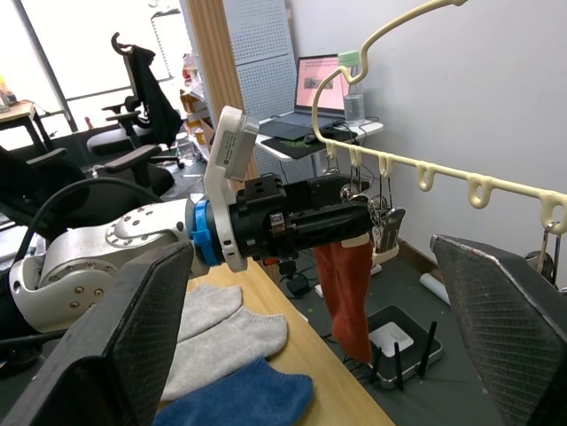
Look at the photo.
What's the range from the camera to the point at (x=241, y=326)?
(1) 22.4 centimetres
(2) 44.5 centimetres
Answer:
(2) 44.5 centimetres
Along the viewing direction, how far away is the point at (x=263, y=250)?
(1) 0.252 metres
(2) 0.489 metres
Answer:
(1) 0.252 metres
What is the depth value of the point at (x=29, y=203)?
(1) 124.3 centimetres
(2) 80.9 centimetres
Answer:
(1) 124.3 centimetres
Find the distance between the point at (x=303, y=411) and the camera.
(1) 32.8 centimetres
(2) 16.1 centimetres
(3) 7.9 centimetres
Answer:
(1) 32.8 centimetres
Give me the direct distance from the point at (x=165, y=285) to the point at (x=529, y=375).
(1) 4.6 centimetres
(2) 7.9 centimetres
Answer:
(2) 7.9 centimetres
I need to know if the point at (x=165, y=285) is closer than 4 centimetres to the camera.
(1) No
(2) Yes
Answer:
(1) No
